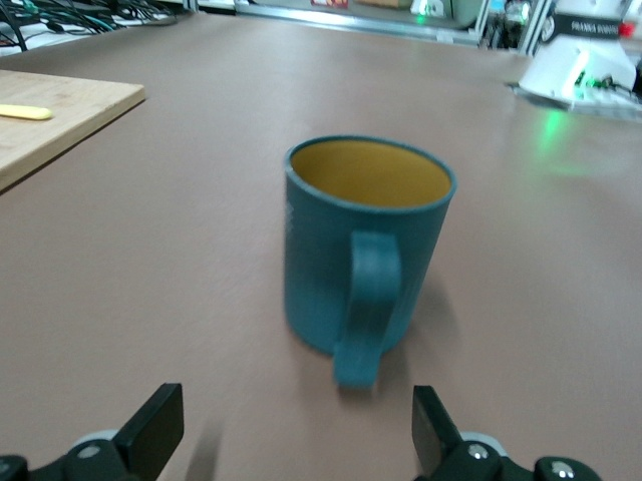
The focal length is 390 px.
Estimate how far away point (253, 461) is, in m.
0.16
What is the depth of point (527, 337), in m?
0.23
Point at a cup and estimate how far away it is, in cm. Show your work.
Location: (368, 197)
Opposite edges: (311, 345), (382, 138)
Size in pixels = √((382 − 311)² + (345 − 138)²) = 219 px
True size ≈ 12.0 cm
Depth = focal length × true size ÷ size in pixels = 390 × 12.0 ÷ 219 = 21.4 cm
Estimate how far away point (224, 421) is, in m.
0.17
